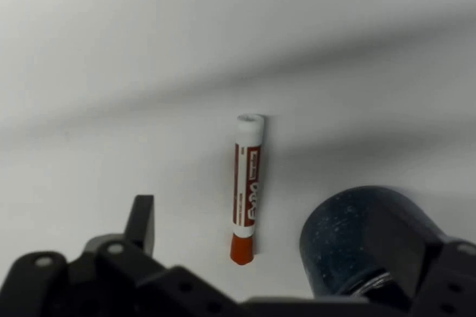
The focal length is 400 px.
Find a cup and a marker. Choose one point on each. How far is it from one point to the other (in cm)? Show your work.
Cup: pixel (339, 234), depth ≈ 25.8 cm
Marker: pixel (247, 185), depth ≈ 28.3 cm
Offset in the image plane ≈ 6.3 cm
Depth offset = 28.3 - 25.8 = 2.5 cm
Total distance = sqrt(offset in the image plane^2 + depth offset^2) = sqrt(6.3^2 + 2.5^2) = 6.8 cm
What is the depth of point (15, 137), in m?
0.29
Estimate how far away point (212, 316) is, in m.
0.08
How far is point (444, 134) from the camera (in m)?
0.27
